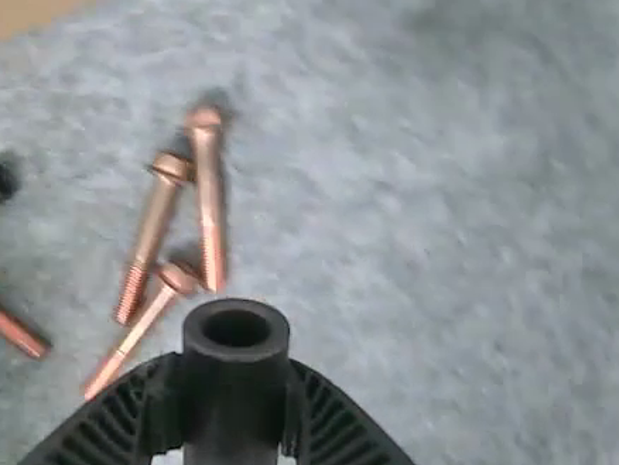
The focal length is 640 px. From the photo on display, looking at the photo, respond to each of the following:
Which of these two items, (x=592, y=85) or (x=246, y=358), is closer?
(x=246, y=358)

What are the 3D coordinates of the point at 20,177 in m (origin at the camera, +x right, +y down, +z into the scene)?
(-0.123, -0.024, 0.267)

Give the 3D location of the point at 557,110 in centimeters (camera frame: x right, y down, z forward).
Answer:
(9.6, -4.7, 25.8)

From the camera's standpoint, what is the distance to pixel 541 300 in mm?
264

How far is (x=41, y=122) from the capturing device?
26.5 centimetres

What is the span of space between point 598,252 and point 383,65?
113mm

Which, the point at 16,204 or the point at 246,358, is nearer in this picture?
the point at 246,358

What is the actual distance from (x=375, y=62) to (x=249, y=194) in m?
0.07

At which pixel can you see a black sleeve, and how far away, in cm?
(233,443), 11.7 cm

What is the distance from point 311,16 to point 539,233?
12.5 cm

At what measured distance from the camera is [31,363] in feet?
0.90

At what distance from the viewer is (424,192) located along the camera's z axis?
0.26 meters

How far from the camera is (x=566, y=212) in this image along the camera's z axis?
26.1 centimetres

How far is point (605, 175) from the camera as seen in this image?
0.852ft

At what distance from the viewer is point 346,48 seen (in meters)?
0.26

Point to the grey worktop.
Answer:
(508,146)

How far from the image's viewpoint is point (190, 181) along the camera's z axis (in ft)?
0.86

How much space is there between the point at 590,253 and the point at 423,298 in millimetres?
67
